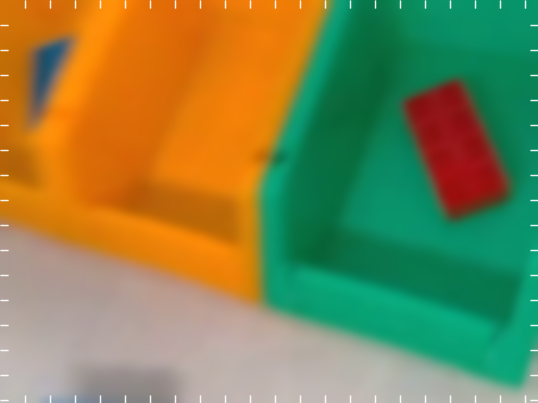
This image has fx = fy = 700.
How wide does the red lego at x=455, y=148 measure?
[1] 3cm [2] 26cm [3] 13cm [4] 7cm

1

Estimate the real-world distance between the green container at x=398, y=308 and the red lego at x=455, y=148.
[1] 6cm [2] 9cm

2

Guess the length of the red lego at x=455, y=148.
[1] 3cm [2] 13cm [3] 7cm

3

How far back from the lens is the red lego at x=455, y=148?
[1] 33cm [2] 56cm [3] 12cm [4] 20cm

1

